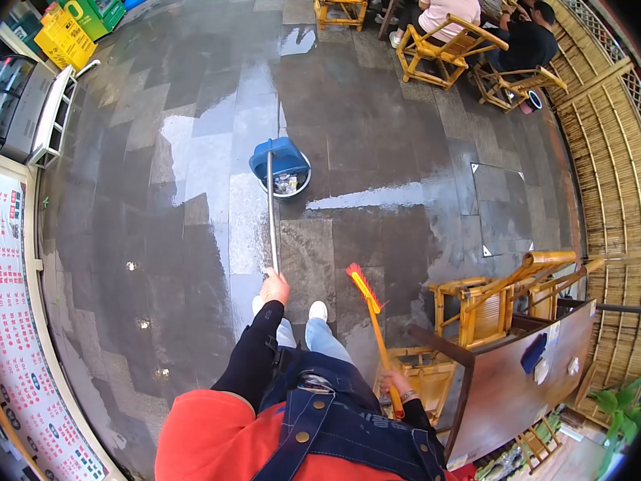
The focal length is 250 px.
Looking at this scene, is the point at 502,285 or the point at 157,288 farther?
the point at 157,288

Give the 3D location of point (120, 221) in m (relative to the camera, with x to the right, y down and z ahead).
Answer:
(-1.358, -0.135, 1.273)

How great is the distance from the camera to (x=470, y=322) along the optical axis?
3.544 feet

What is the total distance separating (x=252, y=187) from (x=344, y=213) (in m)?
0.568

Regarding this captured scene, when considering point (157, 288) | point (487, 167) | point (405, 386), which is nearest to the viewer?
point (405, 386)

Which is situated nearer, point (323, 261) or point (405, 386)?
point (405, 386)

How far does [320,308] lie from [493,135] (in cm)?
203.2

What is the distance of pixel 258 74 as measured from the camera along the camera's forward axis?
1.469m

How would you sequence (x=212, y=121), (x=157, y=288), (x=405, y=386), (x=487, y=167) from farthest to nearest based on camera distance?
(x=487, y=167)
(x=212, y=121)
(x=157, y=288)
(x=405, y=386)

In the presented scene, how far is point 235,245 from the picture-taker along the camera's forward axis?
4.453ft

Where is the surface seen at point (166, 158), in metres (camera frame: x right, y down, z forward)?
(-1.020, -0.549, 1.346)

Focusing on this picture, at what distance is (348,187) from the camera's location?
146.4 cm

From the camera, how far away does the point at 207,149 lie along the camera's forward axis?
1.382 meters

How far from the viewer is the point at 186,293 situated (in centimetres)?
128.9

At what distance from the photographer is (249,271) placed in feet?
4.456

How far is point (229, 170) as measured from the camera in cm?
137.8

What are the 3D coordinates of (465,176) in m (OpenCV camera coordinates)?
(1.070, -0.467, 1.549)

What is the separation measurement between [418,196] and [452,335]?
0.908m

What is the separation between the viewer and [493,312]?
3.765 feet

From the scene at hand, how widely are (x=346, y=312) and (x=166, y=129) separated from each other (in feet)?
5.643

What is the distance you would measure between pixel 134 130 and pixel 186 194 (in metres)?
0.776

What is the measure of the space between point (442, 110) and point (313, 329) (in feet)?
5.911

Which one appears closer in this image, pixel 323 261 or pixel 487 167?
pixel 323 261
